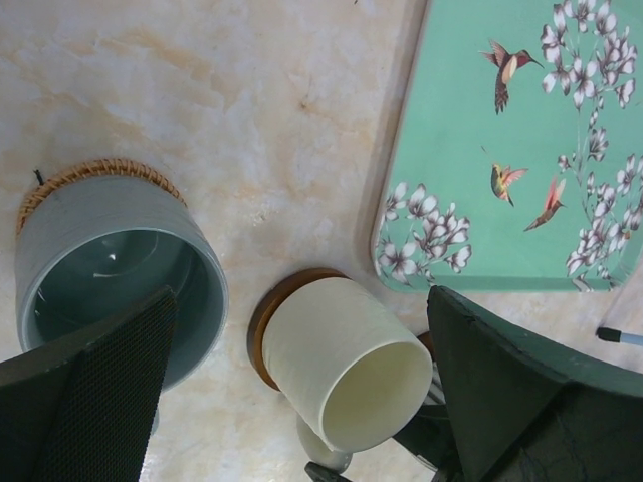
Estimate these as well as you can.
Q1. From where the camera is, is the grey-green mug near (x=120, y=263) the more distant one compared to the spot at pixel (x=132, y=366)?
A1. yes

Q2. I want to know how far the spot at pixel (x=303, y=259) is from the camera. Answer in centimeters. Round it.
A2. about 34cm

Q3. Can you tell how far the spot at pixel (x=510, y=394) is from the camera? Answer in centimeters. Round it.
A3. about 9cm

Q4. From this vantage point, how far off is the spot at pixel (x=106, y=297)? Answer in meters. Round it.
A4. about 0.27m

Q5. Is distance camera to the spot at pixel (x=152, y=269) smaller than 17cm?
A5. no

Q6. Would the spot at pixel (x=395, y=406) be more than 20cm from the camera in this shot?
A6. yes

